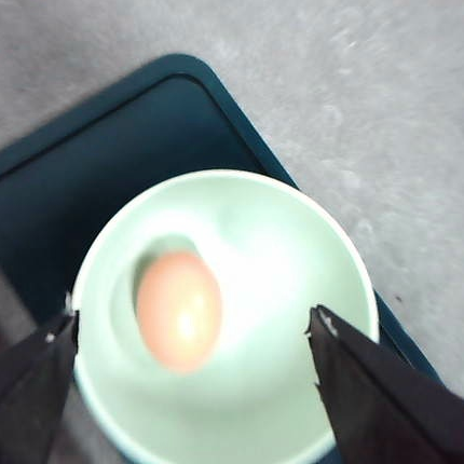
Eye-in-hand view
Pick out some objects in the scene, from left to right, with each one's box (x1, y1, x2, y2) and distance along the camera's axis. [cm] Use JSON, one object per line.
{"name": "light green bowl", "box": [72, 169, 379, 464], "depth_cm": 26.4}
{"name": "brown egg", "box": [137, 251, 222, 373], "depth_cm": 24.9}

